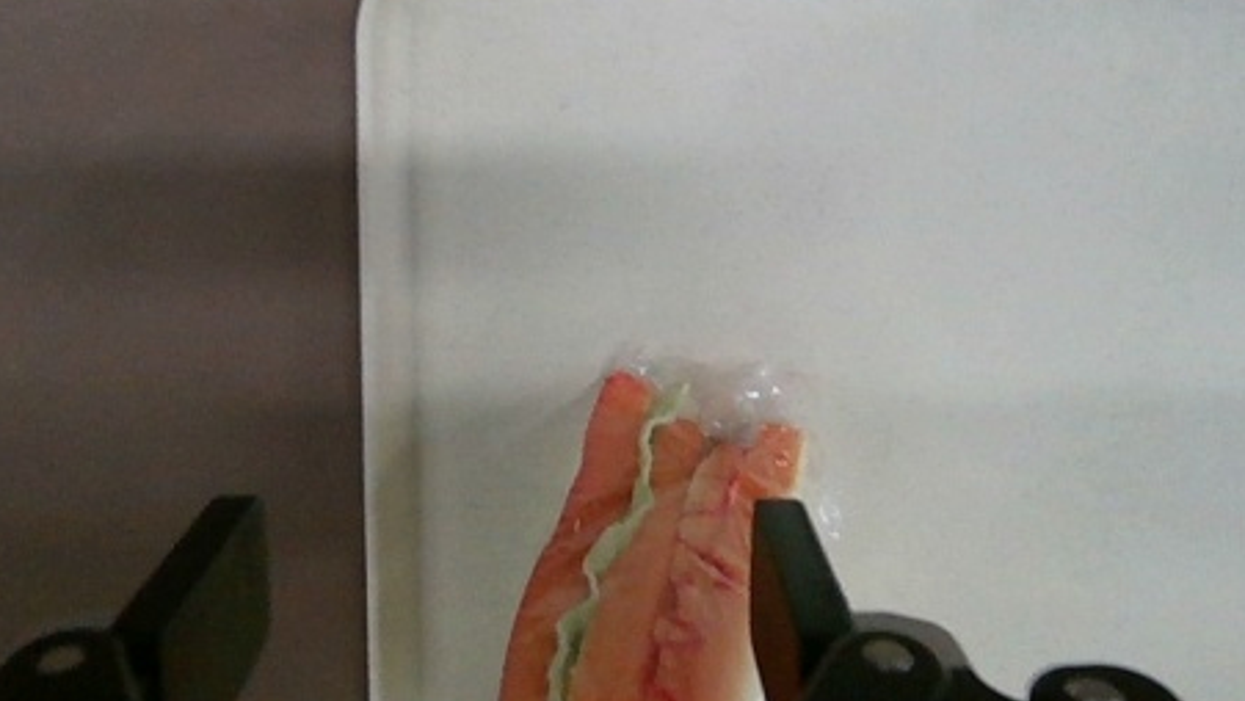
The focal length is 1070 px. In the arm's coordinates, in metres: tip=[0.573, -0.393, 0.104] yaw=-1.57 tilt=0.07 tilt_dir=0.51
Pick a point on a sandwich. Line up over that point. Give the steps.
Sandwich: pixel (647, 625)
Going straight down, the gripper lands at: (559, 362)
Gap right in the image ≈ 0.020 m
Gap up in the image ≈ -0.031 m
Image right, in the arm's axes = (cos(yaw), sin(yaw)) = (cos(-1.57), sin(-1.57)) = (0.001, -1.000)
Image up, in the arm's axes = (-sin(yaw), cos(yaw)) = (1.000, 0.001)
Move = gap right × image right + gap up × image up = 0.020 × (0.001, -1.000) + (-0.031) × (1.000, 0.001) = (-0.031, -0.020) m
Goal = tip + move = (0.573, -0.393) + (-0.031, -0.020) = (0.542, -0.413) m
Length of the move = √((-0.031)² + (-0.020)²) = 0.037 m
Lined up to begin with (within 0.02 m)? 0.037 ≥ 0.02, so no
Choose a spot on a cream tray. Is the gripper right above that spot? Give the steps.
Cream tray: pixel (948, 211)
Going straight down, the gripper lands at: (559, 362)
Gap right in the image ≈ 0.094 m
Gap up in the image ≈ 0.037 m
Image right, in the arm's axes = (cos(yaw), sin(yaw)) = (cos(-1.57), sin(-1.57)) = (0.001, -1.000)
Image up, in the arm's axes = (-sin(yaw), cos(yaw)) = (1.000, 0.001)
Move = gap right × image right + gap up × image up = 0.094 × (0.001, -1.000) + 0.037 × (1.000, 0.001) = (0.037, -0.094) m
Goal = tip + move = (0.573, -0.393) + (0.037, -0.094) = (0.610, -0.487) m
Length of the move = √(0.037² + (-0.094)²) = 0.101 m
Lined up (within 0.02 m)? 0.101 ≥ 0.02, so no
